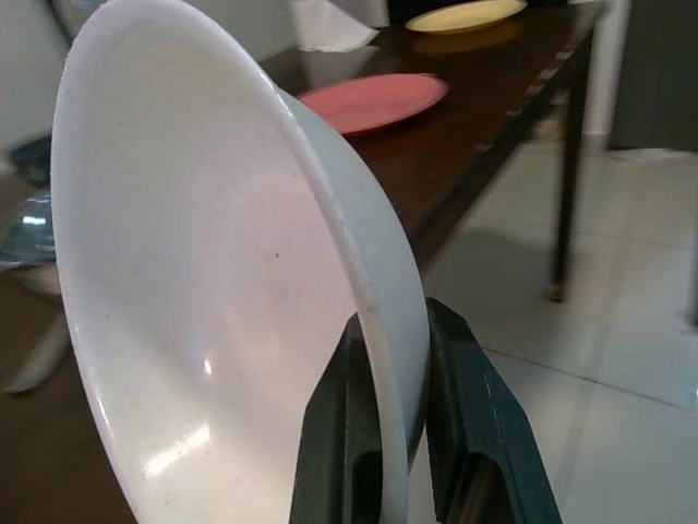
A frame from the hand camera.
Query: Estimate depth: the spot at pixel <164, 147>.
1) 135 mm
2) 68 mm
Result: 1) 135 mm
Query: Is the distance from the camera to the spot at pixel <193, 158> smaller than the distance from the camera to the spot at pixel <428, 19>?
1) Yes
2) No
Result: 1) Yes
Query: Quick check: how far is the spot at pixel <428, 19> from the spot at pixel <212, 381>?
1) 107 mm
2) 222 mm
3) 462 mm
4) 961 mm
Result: 4) 961 mm
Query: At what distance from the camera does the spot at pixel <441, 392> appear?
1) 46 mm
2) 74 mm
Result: 2) 74 mm
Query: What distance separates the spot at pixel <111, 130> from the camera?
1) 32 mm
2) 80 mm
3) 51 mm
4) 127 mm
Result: 4) 127 mm
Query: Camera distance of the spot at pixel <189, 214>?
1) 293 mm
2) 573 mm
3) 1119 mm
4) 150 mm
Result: 4) 150 mm
